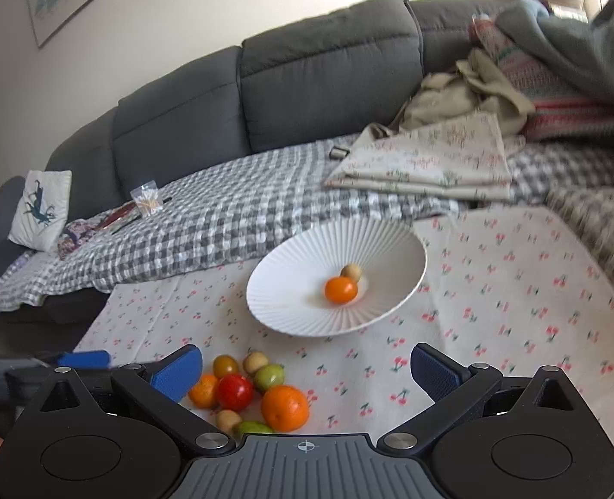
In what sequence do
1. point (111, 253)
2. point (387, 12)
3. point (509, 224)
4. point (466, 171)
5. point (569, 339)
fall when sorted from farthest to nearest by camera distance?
1. point (387, 12)
2. point (111, 253)
3. point (466, 171)
4. point (509, 224)
5. point (569, 339)

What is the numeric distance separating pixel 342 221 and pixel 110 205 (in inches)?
43.98

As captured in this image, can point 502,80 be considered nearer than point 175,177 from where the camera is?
Yes

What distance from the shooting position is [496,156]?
17.68 inches

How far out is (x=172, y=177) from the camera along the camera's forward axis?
1.051 metres

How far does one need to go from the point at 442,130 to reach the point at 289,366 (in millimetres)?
513

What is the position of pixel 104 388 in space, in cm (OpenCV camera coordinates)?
(-5.8, 3.9, 7.3)

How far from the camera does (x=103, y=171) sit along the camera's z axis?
112.3 centimetres

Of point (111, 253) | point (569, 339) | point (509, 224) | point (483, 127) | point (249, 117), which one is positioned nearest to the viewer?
point (569, 339)

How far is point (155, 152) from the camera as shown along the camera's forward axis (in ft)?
3.455

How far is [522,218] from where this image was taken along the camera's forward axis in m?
0.365

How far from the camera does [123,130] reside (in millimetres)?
1093

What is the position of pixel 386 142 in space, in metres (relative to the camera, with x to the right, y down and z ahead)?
(0.166, -0.227, 0.639)

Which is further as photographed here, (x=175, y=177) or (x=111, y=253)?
(x=175, y=177)

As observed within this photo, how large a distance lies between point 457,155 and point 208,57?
97.5 cm

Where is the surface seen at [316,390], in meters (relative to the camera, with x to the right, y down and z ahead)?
(0.009, 0.133, 0.284)

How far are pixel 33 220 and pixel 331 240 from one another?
4.641 ft

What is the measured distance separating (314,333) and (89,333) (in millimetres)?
472

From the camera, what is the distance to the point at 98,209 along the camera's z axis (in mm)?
1153

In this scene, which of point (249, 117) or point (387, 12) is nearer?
point (387, 12)

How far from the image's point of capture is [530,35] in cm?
41.1

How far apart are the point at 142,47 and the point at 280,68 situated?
2.437ft

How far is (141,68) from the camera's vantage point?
112.7cm
